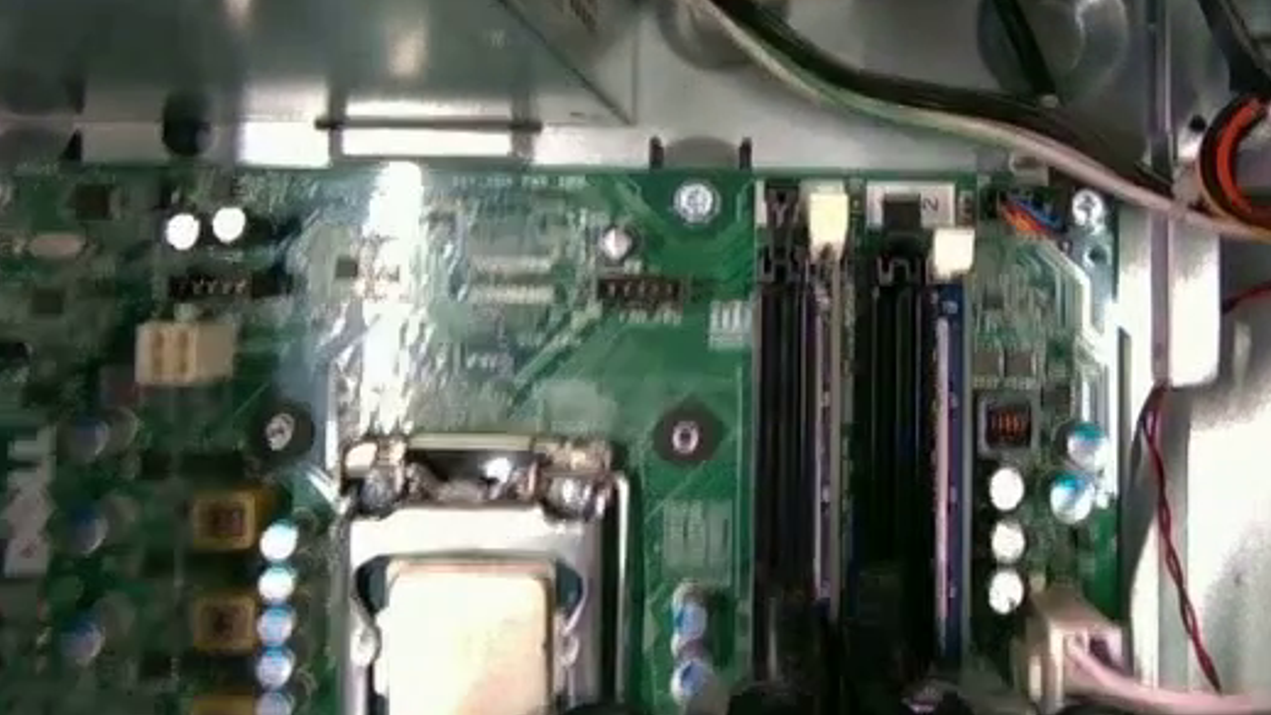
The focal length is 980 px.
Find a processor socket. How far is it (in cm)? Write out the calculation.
Location: (464, 667)
Edges: (378, 655), (552, 655)
Size in the image = 552 - 378 = 174 px
Actual size ≈ 3.1 cm
Depth = focal length × actual size / size in the image = 980 × 3.1 / 174 = 17.5 cm
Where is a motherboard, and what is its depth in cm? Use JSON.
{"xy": [402, 459], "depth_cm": 17.6}
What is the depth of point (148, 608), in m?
0.18
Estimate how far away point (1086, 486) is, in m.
0.17
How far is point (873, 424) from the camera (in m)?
0.17
